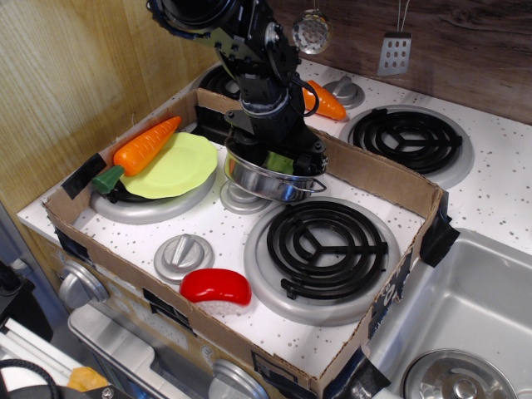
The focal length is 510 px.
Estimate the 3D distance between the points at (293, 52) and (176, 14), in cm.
12.8
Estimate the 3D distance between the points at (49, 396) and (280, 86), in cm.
26.0
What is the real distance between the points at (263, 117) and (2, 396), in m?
0.266
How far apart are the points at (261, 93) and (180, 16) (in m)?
0.119
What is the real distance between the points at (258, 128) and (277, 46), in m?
0.094
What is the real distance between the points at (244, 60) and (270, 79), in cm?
2.7
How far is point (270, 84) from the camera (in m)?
0.376
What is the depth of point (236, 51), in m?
0.341
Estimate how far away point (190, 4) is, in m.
0.269
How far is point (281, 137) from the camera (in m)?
0.430
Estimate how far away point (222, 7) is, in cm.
27.5
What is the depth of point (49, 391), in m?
0.271
